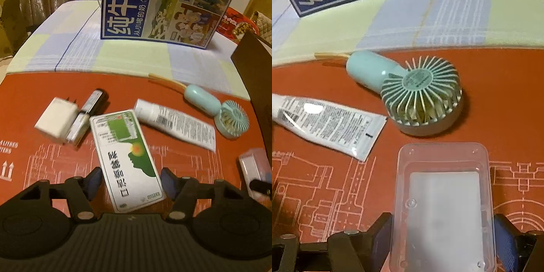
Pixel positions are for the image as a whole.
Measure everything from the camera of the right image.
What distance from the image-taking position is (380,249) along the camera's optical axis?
10.9cm

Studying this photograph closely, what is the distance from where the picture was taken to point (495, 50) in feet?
0.865

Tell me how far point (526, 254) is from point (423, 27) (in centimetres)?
27.9

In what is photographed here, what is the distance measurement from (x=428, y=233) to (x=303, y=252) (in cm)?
6.4

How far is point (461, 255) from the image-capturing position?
120mm

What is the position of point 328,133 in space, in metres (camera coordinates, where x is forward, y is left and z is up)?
(0.250, 0.071, 0.002)

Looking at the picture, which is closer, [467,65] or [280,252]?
[280,252]

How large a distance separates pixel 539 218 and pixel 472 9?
250mm

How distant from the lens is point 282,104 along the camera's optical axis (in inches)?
10.54

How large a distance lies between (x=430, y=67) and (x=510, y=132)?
80 mm

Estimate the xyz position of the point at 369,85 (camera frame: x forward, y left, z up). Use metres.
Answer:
(0.258, 0.035, 0.046)

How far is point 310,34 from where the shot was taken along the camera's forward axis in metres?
0.378

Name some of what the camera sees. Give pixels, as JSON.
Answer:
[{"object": "clear plastic case", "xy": [444, 215]}]

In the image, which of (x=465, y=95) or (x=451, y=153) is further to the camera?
(x=465, y=95)

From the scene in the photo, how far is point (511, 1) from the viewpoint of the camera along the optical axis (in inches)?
12.02

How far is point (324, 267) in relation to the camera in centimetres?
8.7

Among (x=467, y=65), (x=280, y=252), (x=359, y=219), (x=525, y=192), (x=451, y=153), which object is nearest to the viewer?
(x=280, y=252)

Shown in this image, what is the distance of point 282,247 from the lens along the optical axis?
8.1cm
